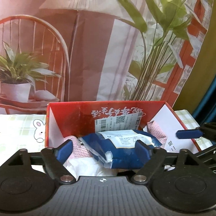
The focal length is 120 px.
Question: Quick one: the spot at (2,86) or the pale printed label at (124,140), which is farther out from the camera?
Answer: The spot at (2,86)

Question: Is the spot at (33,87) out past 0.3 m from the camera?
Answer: Yes

